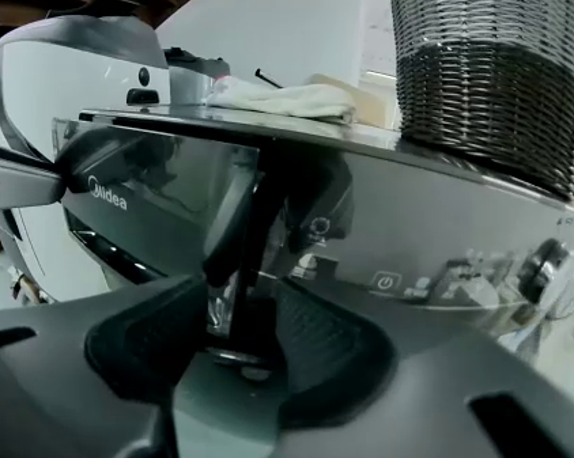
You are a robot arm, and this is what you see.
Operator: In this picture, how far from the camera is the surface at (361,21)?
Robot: 96.9 cm
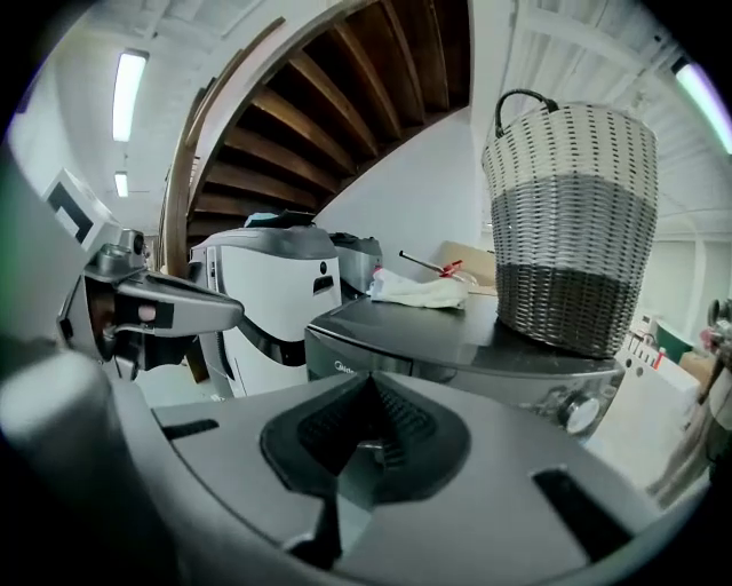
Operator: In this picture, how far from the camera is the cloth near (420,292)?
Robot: 46.7 cm
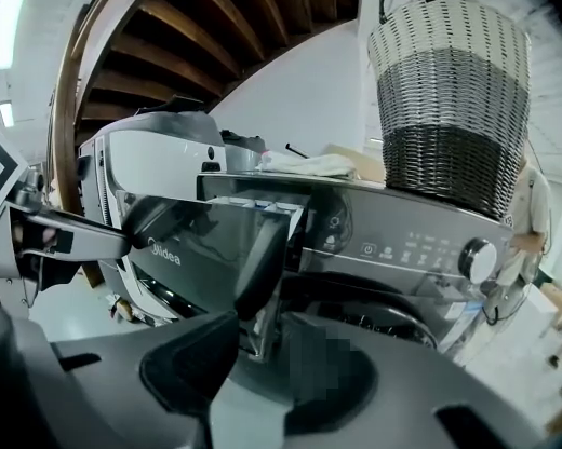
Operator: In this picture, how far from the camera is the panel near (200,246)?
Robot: 10.1 cm
